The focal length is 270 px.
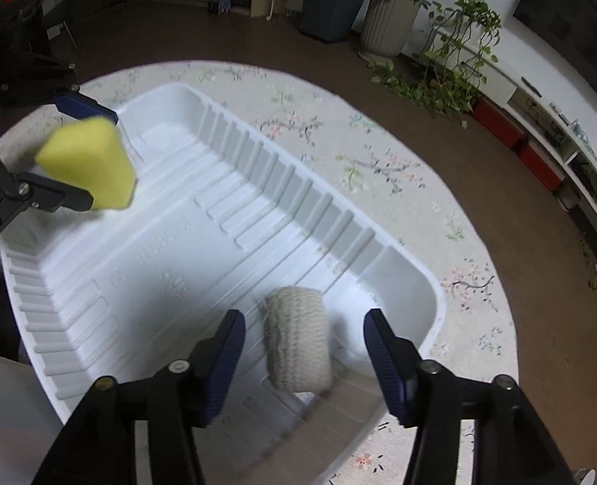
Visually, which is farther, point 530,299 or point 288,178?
point 530,299

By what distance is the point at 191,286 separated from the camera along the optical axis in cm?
14.2

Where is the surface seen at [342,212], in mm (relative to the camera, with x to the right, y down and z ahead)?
(25, -17, 150)

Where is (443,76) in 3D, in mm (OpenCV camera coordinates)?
(757, -878, 1077)

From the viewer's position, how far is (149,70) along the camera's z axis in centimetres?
24.8

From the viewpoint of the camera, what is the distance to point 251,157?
172 mm

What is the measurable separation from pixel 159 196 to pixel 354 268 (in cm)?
13.8

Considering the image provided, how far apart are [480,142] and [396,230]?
1.395m

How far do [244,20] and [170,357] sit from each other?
2.291m

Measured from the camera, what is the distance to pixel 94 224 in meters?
0.148

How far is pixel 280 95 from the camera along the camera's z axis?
239mm

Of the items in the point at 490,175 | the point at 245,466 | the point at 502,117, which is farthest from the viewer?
the point at 502,117

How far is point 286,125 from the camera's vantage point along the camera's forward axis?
218 mm

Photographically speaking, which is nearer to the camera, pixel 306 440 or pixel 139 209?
pixel 306 440

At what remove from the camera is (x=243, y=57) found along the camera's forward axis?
1177mm

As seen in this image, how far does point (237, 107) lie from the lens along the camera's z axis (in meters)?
0.223

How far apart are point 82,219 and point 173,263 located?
0.283ft

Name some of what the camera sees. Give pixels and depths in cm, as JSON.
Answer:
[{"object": "white ribbed plastic tray", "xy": [430, 289], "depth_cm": 13.2}, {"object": "pale floral cloth", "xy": [382, 161], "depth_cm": 21.4}, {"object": "yellow sponge", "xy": [87, 161], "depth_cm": 10.8}, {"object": "cream knitted roll", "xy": [298, 338], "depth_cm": 11.9}]
